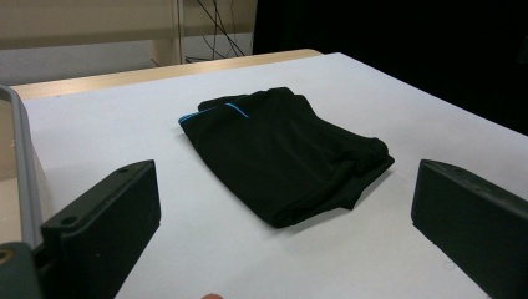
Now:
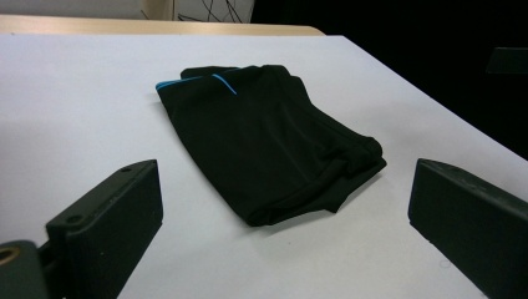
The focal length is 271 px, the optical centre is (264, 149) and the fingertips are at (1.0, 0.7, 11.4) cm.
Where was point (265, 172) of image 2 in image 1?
[283, 180]
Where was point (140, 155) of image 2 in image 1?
[171, 179]
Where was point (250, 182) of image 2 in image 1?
[270, 190]
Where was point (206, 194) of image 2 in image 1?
[233, 205]
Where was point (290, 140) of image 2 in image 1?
[301, 149]
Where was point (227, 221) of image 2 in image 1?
[255, 226]
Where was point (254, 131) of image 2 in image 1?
[268, 146]
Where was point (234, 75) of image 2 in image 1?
[244, 101]
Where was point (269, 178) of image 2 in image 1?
[287, 184]
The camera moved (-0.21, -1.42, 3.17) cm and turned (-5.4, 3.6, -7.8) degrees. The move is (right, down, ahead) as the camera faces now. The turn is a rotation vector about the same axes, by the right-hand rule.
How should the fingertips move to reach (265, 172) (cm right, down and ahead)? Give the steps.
Same point in image 1: (283, 180)
Lens distortion: small
Corrected for the turn = (283, 180) rotated by (5.4, -3.6, 7.8) degrees = (263, 155)
Shift in y = 155 − 172 = -17 px
Pixels from centre = 155 − 149 = 6 px
Depth = (focal length × move down − pixels from centre × move ahead) ÷ shift = (271 × (-1.42) − 6 × 3.17) ÷ (-17) = (-384.82 − 19.02) ÷ (-17) = -403.84 ÷ (-17) = 23.8 cm
Right of the camera = (x − centre x) × depth ÷ focal length = (265 − 264) × 23.8 ÷ 271 = 0.1 cm
Down from the camera = (y − centre y) × depth ÷ focal length = (172 − 149) × 23.8 ÷ 271 = 2.0 cm
Offset = (right, down, depth) − fingertips = (0.1, 2.0, 23.8) − (1.0, 0.7, 11.4) = (-0.9, 1.3, 12.4) cm
Between the fingers? no
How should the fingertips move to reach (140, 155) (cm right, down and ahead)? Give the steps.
Same point in image 1: (171, 179)
Lens distortion: small
Corrected for the turn = (171, 179) rotated by (5.4, -3.6, 7.8) degrees = (150, 140)
Shift in y = 140 − 155 = -15 px
Pixels from centre = 140 − 149 = -9 px
Depth = (focal length × move down − pixels from centre × move ahead) ÷ shift = (271 × (-1.42) − (-9) × 3.17) ÷ (-15) = (-384.82 − (-28.53)) ÷ (-15) = -356.29 ÷ (-15) = 23.8 cm
Right of the camera = (x − centre x) × depth ÷ focal length = (140 − 264) × 23.8 ÷ 271 = -10.9 cm
Down from the camera = (y − centre y) × depth ÷ focal length = (155 − 149) × 23.8 ÷ 271 = 0.5 cm
Offset = (right, down, depth) − fingertips = (-10.9, 0.5, 23.8) − (1.0, 0.7, 11.4) = (-11.9, -0.2, 12.4) cm
Between the fingers? no
